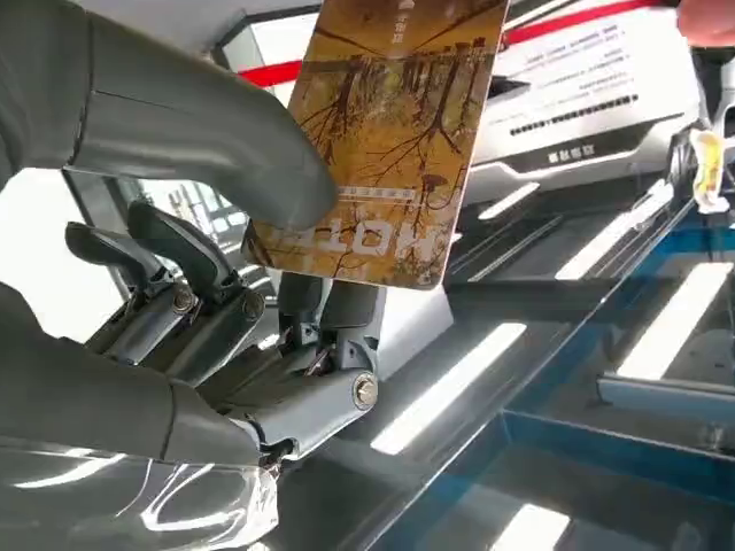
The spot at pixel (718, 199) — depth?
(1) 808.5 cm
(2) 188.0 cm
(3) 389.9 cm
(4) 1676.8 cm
(2) 188.0 cm
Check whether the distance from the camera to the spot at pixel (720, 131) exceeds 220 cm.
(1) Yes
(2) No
(2) No
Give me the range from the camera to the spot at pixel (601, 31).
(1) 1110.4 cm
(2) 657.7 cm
(2) 657.7 cm
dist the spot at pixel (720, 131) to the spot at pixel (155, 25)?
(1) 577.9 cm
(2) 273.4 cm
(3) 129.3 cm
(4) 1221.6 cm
(2) 273.4 cm
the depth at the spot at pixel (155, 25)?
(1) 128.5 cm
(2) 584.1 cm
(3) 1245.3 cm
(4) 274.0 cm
(4) 274.0 cm
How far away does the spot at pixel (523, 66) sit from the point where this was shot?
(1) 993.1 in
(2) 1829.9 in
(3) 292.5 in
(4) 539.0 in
(3) 292.5 in
